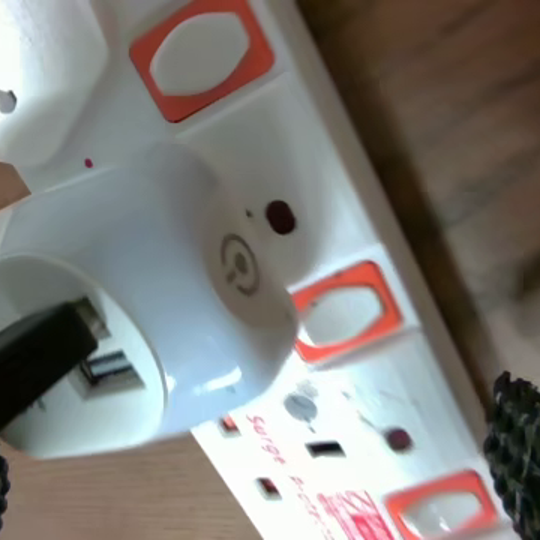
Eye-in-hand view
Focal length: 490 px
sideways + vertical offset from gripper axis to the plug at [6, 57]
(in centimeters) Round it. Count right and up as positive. [-4, 7]
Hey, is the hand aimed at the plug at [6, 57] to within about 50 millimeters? No.
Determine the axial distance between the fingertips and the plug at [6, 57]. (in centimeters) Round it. 3
